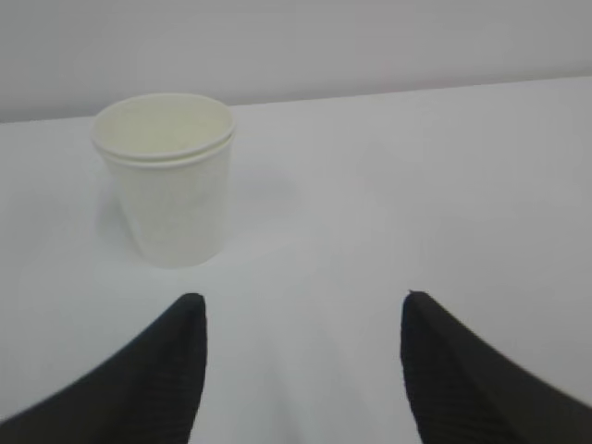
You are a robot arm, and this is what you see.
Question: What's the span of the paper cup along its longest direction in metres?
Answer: roughly 0.101 m

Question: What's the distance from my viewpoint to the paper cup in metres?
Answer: roughly 0.231 m

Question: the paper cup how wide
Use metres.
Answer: roughly 0.060 m

